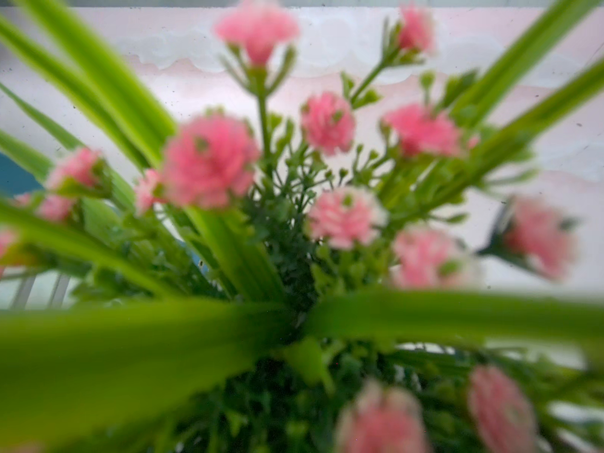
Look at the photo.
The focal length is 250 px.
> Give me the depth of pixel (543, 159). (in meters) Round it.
0.19 m
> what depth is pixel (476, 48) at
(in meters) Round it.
0.22 m
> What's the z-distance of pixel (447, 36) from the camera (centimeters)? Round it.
22 cm
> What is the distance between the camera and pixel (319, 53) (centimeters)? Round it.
23 cm
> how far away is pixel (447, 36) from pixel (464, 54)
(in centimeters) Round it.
2 cm
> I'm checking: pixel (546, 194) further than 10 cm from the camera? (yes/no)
Yes
